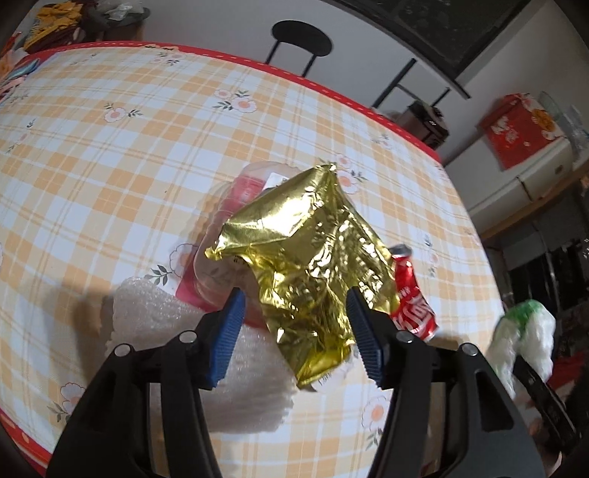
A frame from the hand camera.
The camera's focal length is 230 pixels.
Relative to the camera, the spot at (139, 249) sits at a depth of 15.8 centimeters.
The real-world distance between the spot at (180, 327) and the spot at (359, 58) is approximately 135.9 centimeters.
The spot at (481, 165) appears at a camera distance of 116.8 centimeters.
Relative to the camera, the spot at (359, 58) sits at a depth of 92.6 centimeters.
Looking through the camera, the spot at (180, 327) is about 10.9 centimeters away.
